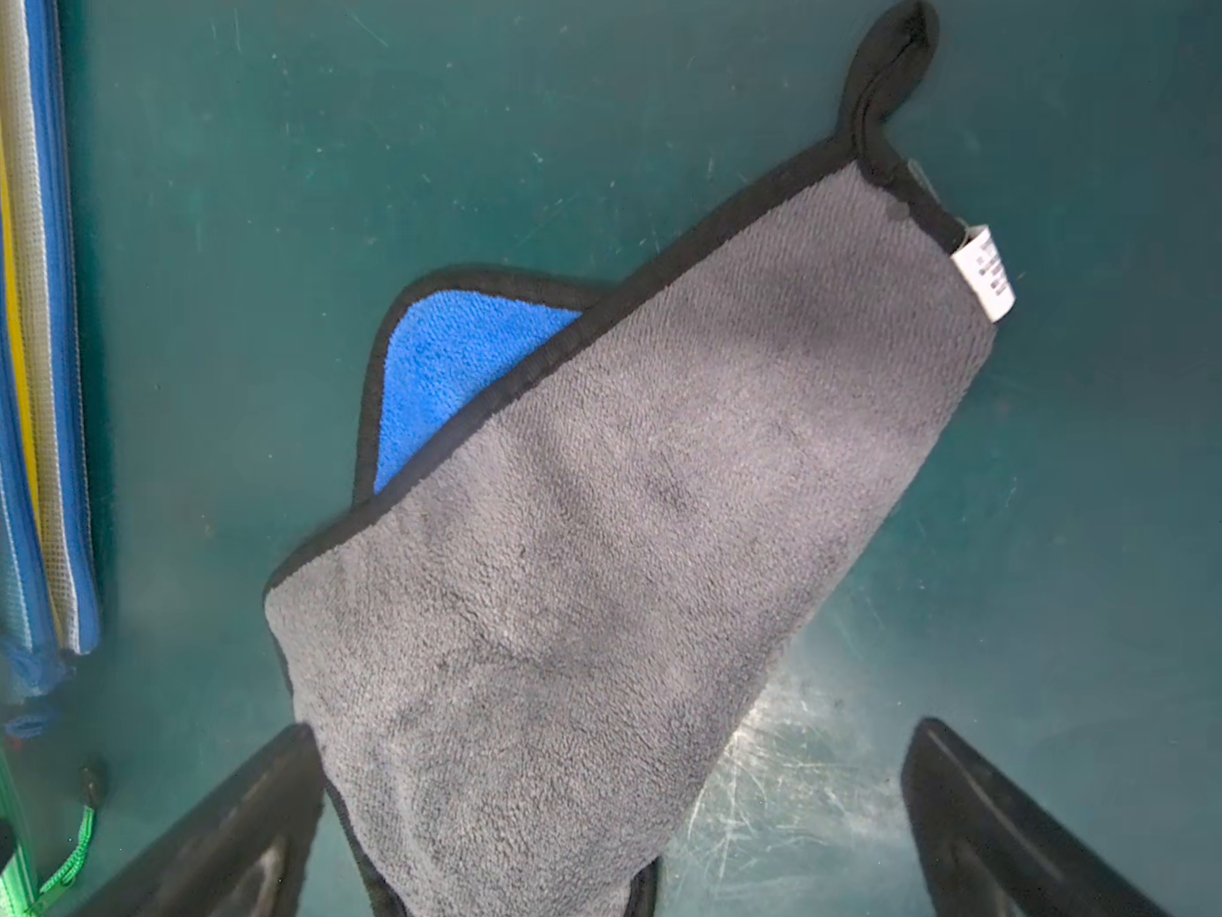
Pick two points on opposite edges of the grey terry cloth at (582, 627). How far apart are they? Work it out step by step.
Physical span ≈ 28.9 cm
Edges: (353, 836), (963, 281)
Span in pixels = √((963 - 353)² + (836 - 281)²) = 825 px
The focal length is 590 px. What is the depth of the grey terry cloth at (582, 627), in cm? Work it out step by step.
Distance = focal length × physical span / span in pixels = 590 × 28.9 / 825 = 20.7 cm
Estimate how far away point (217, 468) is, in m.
0.249
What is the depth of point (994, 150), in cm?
17.6
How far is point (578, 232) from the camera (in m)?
0.207
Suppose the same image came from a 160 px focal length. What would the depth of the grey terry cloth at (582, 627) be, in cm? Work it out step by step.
Distance = focal length × physical span / span in pixels = 160 × 28.9 / 825 = 5.6 cm
